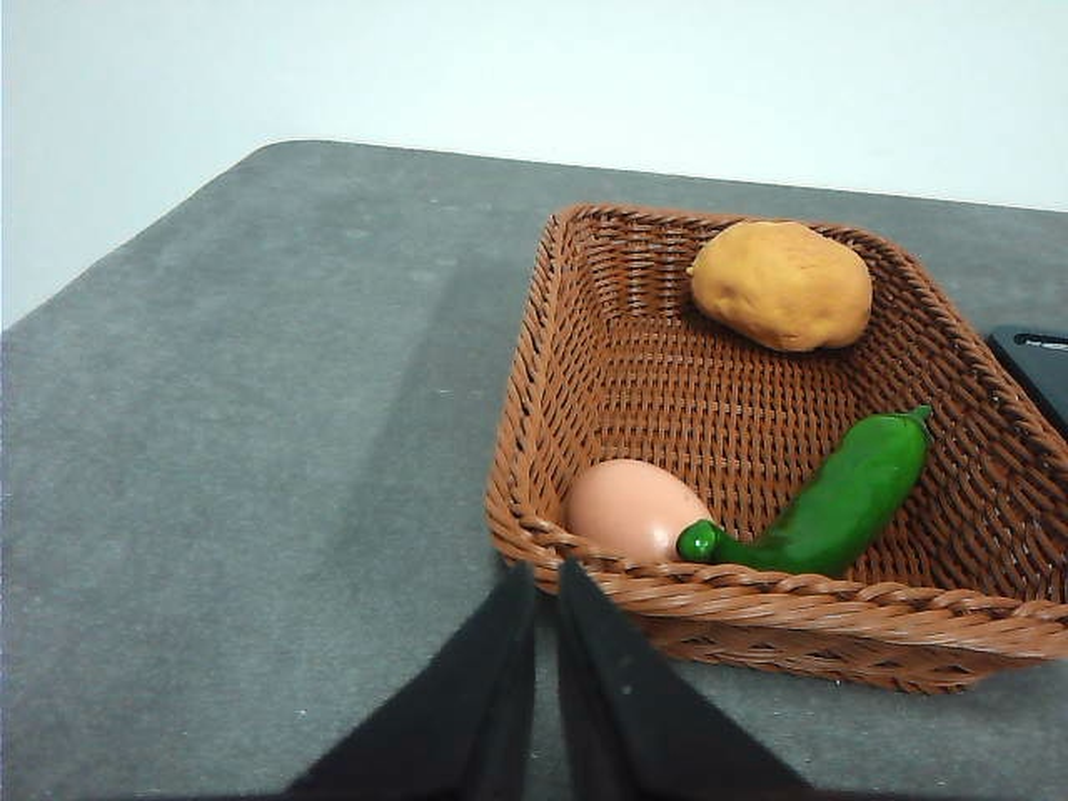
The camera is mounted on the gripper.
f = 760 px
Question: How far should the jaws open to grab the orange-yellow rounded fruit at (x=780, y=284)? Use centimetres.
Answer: 6.4 centimetres.

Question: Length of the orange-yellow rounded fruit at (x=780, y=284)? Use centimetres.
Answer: 9.2 centimetres.

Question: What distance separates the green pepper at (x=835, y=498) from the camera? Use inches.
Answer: 10.7 inches.

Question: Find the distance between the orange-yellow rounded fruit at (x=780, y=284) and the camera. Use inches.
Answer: 14.6 inches.

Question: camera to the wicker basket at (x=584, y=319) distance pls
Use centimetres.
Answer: 38.6 centimetres.

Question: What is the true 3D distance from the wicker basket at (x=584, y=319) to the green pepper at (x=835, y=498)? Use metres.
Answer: 0.161 metres.

